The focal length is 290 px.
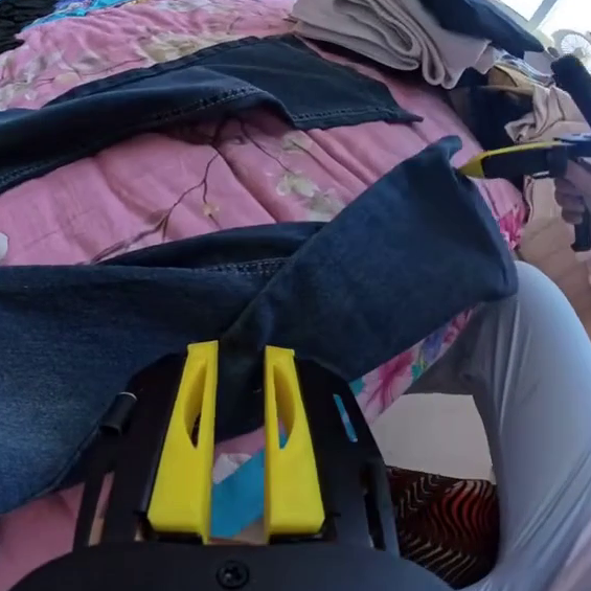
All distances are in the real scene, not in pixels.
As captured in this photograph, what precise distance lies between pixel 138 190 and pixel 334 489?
25.2 centimetres

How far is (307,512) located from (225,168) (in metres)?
0.27

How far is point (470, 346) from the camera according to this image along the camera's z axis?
1.404 feet

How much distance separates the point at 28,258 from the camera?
0.16 m

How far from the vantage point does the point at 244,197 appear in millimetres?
252

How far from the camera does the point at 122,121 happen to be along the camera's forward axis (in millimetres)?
222

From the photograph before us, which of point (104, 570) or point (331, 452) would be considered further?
point (331, 452)

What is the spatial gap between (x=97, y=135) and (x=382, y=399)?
369 mm

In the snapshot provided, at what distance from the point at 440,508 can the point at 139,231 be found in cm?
45.8

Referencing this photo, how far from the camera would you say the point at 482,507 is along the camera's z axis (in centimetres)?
27.3

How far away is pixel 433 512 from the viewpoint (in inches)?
11.78

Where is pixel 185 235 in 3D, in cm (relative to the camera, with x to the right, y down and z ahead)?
(-8.3, -4.8, 21.6)

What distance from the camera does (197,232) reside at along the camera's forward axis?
22.0 cm

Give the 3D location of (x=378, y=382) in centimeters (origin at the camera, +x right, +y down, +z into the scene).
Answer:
(7.7, 7.7, 25.9)

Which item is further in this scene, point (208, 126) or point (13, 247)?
point (208, 126)

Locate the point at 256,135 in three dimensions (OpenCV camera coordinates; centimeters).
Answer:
(-3.6, -17.4, 29.7)

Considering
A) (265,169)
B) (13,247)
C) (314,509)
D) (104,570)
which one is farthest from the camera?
(265,169)

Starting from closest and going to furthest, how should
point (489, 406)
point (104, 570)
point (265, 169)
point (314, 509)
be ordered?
point (104, 570), point (314, 509), point (265, 169), point (489, 406)

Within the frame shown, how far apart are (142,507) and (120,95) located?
30.2cm

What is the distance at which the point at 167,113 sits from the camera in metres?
0.24

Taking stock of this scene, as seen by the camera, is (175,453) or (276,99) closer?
(175,453)

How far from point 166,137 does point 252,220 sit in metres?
0.13

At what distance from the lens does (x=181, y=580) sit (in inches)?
1.34
